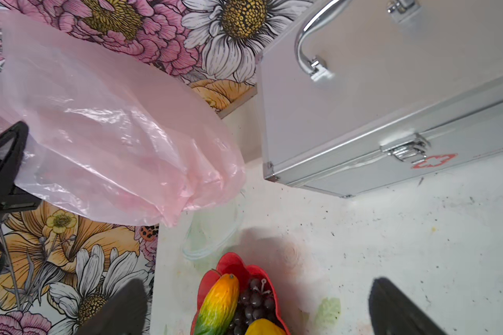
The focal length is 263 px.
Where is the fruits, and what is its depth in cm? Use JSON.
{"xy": [227, 309], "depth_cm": 38.7}
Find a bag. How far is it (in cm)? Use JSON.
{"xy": [101, 130], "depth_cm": 32.8}
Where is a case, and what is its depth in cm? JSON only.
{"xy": [459, 57], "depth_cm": 16.5}
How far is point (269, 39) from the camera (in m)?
0.512
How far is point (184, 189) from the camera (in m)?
0.371
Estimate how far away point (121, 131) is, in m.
0.332
